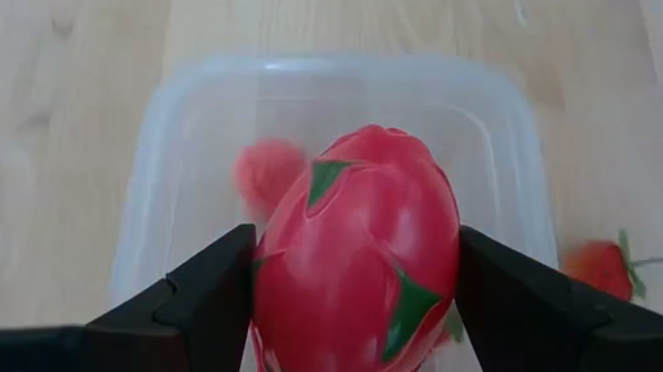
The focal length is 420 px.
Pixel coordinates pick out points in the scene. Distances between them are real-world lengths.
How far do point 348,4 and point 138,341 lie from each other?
0.639ft

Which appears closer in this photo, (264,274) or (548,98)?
(264,274)

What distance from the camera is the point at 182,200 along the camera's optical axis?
0.576 feet

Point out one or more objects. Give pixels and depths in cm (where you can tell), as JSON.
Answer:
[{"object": "tupperware", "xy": [331, 80]}, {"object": "big red fruit", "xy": [357, 275], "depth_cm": 8.3}]

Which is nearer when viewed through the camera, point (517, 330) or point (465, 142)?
point (517, 330)

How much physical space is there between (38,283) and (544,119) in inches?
8.91

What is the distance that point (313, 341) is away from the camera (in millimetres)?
82

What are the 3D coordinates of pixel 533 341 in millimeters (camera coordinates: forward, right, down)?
(71, 34, 26)

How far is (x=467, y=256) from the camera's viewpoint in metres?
0.094

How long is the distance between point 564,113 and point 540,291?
0.489 feet

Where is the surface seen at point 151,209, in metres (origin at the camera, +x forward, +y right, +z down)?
(0.173, -0.075, 0.010)

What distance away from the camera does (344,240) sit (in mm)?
84

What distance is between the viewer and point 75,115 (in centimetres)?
18.6

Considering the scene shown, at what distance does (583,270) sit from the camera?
157mm

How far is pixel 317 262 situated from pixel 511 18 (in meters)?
0.182

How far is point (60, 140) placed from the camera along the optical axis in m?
0.182

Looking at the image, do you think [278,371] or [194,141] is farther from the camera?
[194,141]

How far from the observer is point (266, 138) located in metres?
0.183
